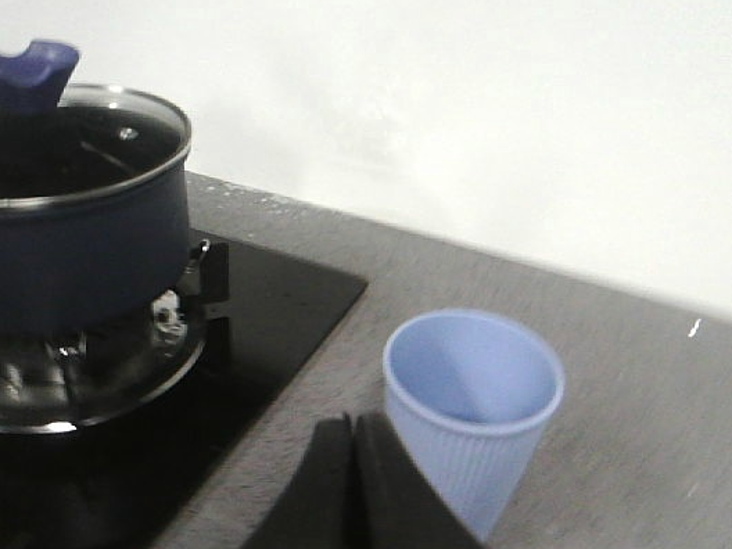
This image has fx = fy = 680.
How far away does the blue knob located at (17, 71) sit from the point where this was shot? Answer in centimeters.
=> Maybe 34.4 cm.
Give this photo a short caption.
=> Pot on a stove beside a blue cup
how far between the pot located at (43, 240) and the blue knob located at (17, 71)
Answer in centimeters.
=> roughly 9.2 cm
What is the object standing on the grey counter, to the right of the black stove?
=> It is a light blue cup with ribbed sides.
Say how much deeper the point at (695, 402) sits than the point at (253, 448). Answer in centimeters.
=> 8.7 cm behind.
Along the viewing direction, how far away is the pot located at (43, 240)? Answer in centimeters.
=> About 32.3 cm.
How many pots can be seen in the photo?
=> There is one pot.
